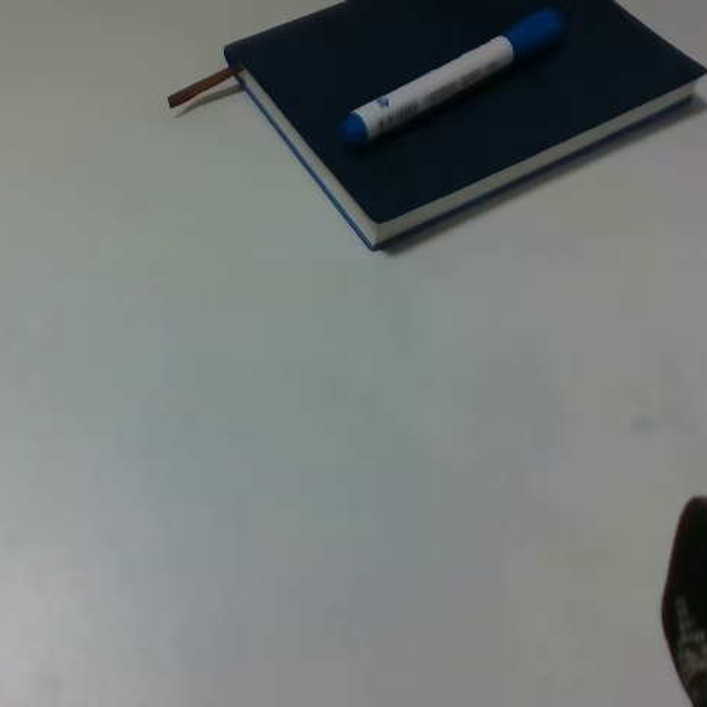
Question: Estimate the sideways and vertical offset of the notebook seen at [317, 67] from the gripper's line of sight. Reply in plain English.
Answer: 3.0 cm to the right and 3.0 cm up to line up with the notebook seen at [317, 67].

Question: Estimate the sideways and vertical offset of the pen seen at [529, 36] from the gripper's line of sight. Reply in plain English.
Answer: 14.1 cm to the right and 4.6 cm up to line up with the pen seen at [529, 36].

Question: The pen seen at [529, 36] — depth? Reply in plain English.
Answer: Maybe 47.7 cm.

